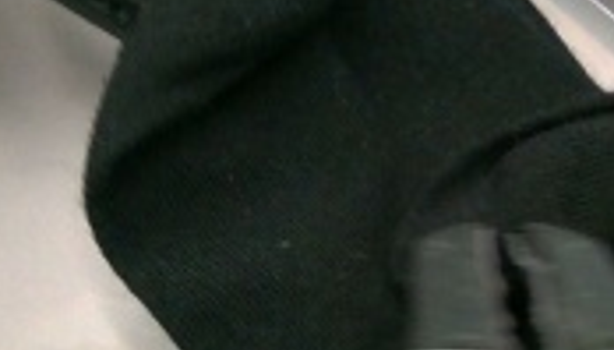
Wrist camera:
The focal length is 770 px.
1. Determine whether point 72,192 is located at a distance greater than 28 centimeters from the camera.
no
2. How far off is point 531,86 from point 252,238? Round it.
around 5 centimeters
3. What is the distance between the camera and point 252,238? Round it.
around 10 centimeters
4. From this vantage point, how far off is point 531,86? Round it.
around 12 centimeters
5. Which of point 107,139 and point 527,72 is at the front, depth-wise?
point 107,139
